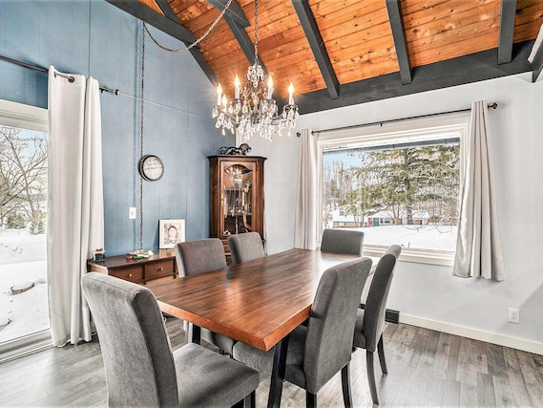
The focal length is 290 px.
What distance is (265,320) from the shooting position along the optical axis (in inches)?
49.7

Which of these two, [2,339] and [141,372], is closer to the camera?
[141,372]

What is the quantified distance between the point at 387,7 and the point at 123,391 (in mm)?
3308

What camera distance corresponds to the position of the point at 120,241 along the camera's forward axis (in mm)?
3094

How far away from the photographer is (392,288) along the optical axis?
330 cm

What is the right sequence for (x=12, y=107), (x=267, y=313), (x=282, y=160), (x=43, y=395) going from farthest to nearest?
(x=282, y=160) → (x=12, y=107) → (x=43, y=395) → (x=267, y=313)

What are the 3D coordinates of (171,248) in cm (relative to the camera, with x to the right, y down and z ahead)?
(-121, 54, 347)

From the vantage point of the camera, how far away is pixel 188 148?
3.79 meters

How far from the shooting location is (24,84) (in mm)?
2420

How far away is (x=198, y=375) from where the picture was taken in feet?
4.24

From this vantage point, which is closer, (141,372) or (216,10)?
(141,372)

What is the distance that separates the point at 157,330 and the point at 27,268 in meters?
2.37

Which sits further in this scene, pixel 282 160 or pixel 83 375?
pixel 282 160

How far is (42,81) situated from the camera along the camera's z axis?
2526 mm

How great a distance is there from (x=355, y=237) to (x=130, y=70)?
3.04 m

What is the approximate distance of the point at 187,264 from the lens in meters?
2.11

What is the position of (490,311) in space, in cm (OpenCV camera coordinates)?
(208, 103, 278)

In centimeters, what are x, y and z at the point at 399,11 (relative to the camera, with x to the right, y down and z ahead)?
(116, -174, 264)

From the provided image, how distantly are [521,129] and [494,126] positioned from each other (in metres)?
0.20

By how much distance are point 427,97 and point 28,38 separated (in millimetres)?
3811

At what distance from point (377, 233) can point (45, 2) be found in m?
4.05

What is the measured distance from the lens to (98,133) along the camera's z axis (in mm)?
2754

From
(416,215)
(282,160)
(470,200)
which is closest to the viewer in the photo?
(470,200)
